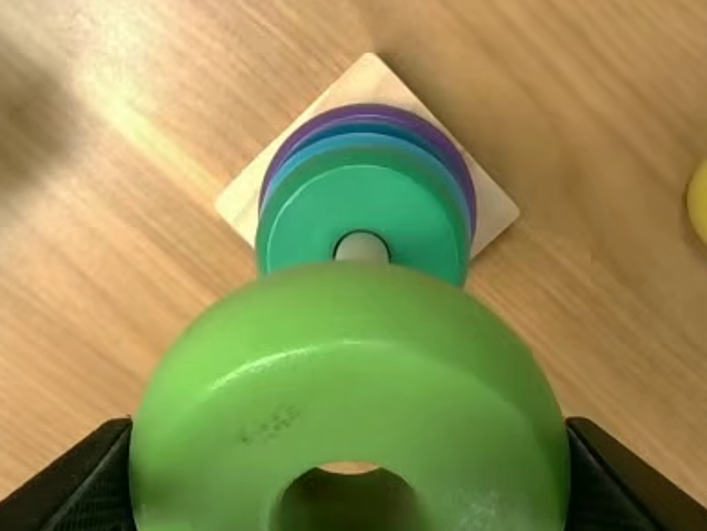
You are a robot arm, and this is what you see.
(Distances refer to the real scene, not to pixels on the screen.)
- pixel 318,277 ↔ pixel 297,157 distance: 0.127 m
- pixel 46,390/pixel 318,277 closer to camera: pixel 318,277
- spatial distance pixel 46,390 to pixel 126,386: 0.035 m
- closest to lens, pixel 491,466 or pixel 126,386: pixel 491,466
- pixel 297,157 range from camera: 0.207 m
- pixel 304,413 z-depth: 0.076 m
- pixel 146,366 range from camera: 0.302 m
